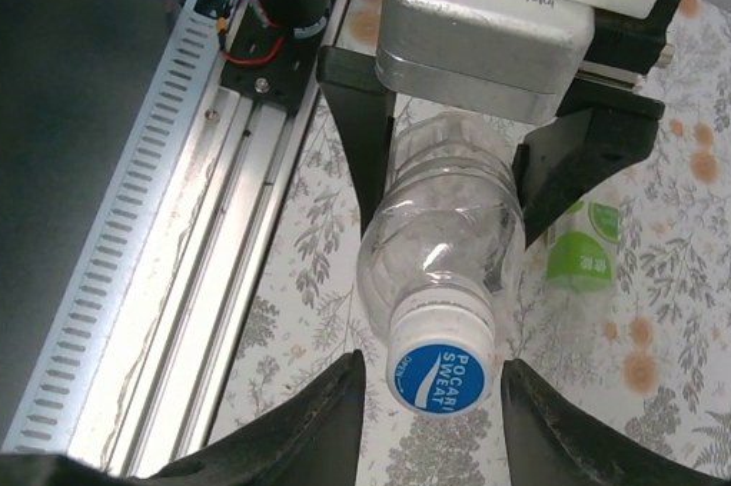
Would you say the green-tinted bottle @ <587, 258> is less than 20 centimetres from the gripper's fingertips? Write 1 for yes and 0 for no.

0

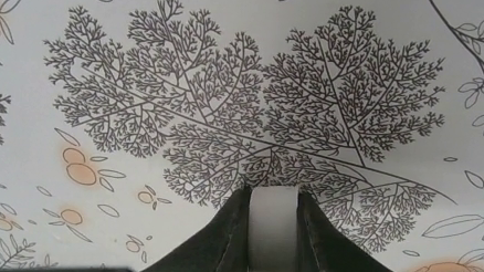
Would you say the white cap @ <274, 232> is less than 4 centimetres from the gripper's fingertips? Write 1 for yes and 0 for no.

1

